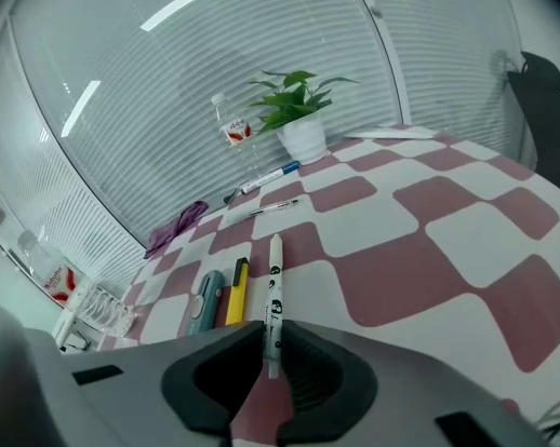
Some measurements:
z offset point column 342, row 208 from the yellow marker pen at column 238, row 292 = 4.8 cm
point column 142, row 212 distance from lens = 52.6 cm
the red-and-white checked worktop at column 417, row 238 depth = 11.6 cm
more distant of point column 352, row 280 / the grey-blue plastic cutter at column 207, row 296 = the grey-blue plastic cutter at column 207, row 296
